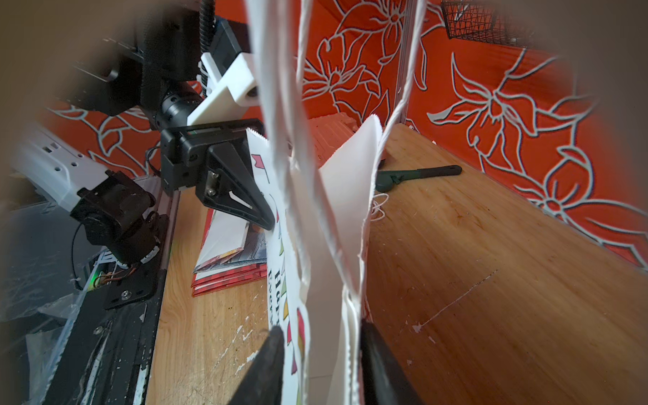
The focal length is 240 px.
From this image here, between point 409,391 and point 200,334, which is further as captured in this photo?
point 200,334

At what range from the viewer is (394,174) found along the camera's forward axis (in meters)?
0.581

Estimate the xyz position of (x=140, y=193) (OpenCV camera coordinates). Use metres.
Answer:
(-0.308, -0.014, 0.399)

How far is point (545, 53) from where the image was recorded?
0.449 m

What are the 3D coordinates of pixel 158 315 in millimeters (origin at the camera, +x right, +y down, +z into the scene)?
(-253, 161, 365)

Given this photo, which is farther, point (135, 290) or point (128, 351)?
point (135, 290)

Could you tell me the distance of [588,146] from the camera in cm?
42.5

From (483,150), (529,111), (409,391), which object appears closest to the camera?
(409,391)

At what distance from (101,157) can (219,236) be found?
0.467 m

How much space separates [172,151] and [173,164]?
1.1cm

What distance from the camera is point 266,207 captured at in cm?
22.2

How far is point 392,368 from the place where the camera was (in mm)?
71

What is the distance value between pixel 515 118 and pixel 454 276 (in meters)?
0.377

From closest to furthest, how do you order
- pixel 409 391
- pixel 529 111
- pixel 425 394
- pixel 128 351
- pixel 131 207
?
pixel 409 391
pixel 425 394
pixel 128 351
pixel 131 207
pixel 529 111

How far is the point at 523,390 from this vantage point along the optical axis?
0.273 m

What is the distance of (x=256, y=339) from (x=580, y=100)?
647mm

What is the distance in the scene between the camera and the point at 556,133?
0.463m

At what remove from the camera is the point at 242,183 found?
0.726 ft

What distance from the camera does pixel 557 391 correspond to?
271mm

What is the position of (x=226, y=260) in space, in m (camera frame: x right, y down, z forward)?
(-0.158, 0.088, 0.388)

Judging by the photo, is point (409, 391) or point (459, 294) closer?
point (409, 391)

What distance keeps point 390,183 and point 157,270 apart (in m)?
0.491

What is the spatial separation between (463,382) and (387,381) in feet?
0.981
